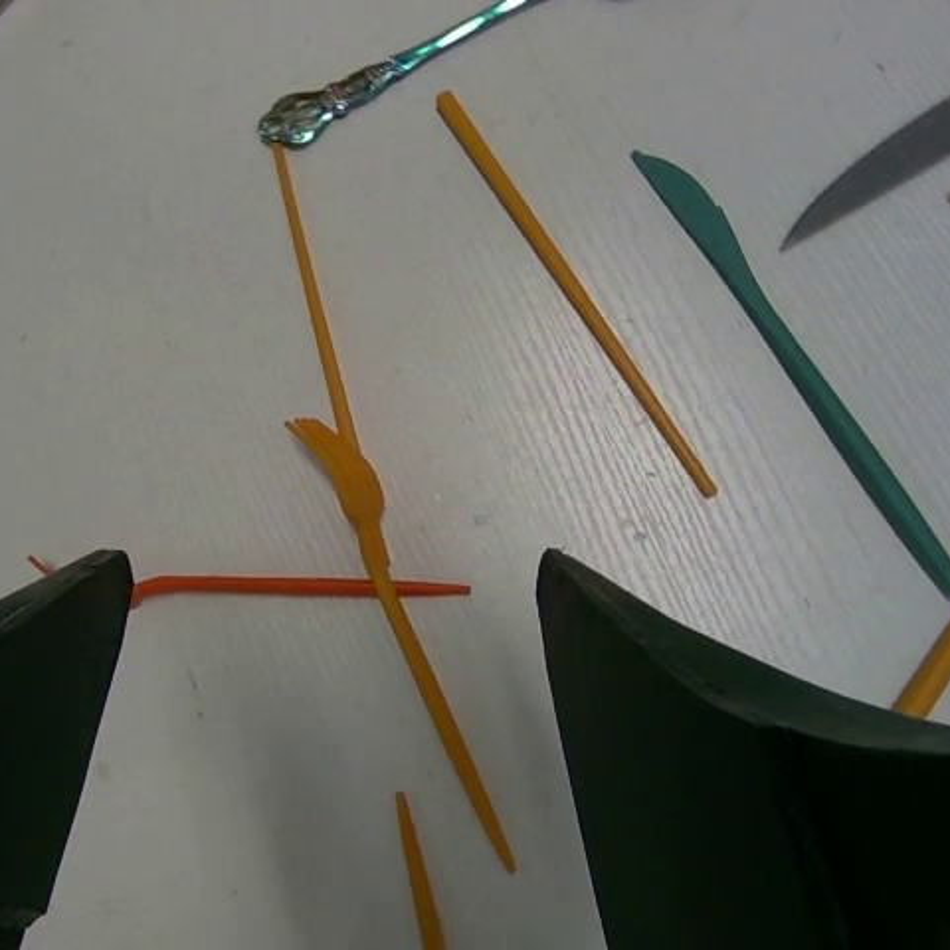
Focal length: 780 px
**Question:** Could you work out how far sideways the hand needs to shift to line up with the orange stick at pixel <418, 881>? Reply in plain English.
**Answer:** Just about 2.6 cm to the right.

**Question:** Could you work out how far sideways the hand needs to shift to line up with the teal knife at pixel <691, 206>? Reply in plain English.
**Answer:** Just about 12.5 cm to the right.

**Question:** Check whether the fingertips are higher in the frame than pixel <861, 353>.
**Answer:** No.

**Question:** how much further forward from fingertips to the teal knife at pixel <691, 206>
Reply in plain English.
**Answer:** 17.8 cm forward.

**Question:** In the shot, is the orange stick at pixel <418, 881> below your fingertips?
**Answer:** Yes.

